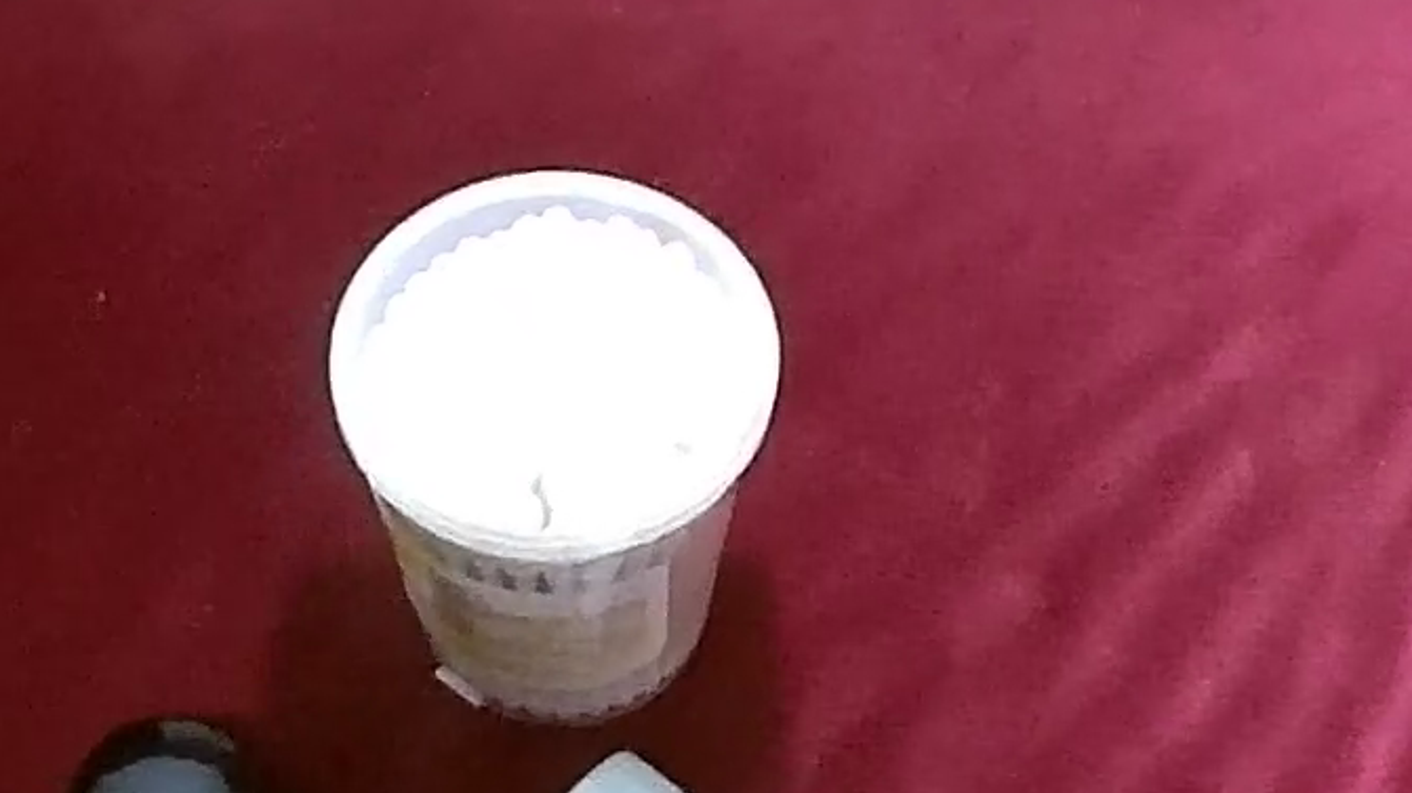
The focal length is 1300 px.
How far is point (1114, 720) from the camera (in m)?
0.232
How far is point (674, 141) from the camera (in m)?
0.296
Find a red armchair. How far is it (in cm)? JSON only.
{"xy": [1379, 474], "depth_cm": 25.8}
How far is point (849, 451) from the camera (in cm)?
25.8
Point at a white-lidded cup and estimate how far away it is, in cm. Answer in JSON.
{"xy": [550, 625], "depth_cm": 18.7}
